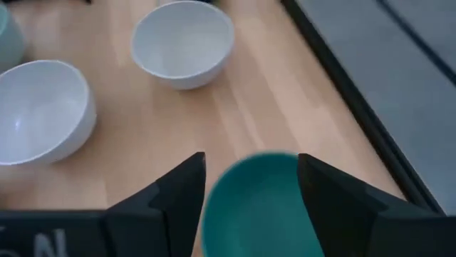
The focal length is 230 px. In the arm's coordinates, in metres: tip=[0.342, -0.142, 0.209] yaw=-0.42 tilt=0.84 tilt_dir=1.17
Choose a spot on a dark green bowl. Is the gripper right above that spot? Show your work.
Dark green bowl: at (254, 207)
Where the gripper would land: (240, 216)
Gap right in the image ≈ 0.017 m
Gap up in the image ≈ 0.010 m
Image right, in the arm's axes = (cos(yaw), sin(yaw)) = (cos(-0.42), sin(-0.42)) = (0.913, -0.408)
Image up, in the arm's axes = (-sin(yaw), cos(yaw)) = (0.408, 0.913)
Move = gap right * image right + gap up * image up = 0.017 * (0.913, -0.408) + 0.010 * (0.408, 0.913) = (0.020, 0.002) m
Goal = tip + move = (0.342, -0.142) + (0.020, 0.002) = (0.362, -0.140) m
Distance to move = sqrt(0.020^2 + 0.002^2) = 0.02010 m
Lined up (within 0.02 m)? 0.02010 >= 0.02, so no
